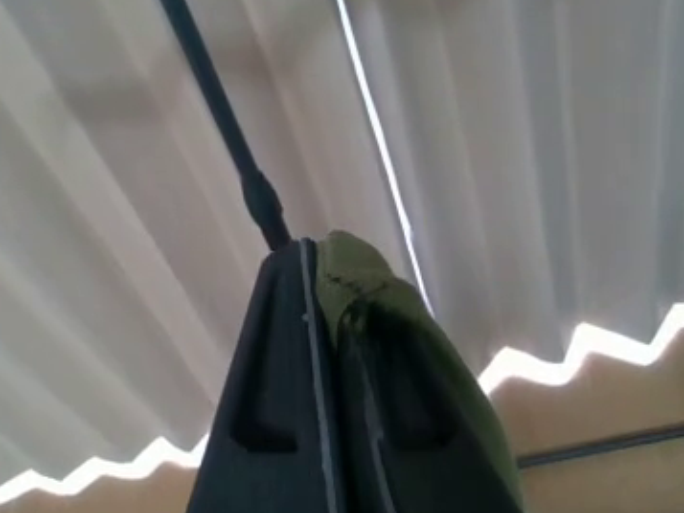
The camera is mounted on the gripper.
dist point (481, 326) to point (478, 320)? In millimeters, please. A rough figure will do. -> 24 millimeters
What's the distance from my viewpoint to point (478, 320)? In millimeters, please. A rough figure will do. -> 1224 millimeters
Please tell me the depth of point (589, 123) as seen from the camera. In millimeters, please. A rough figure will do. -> 962 millimeters
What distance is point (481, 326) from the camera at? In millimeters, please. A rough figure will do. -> 1241 millimeters
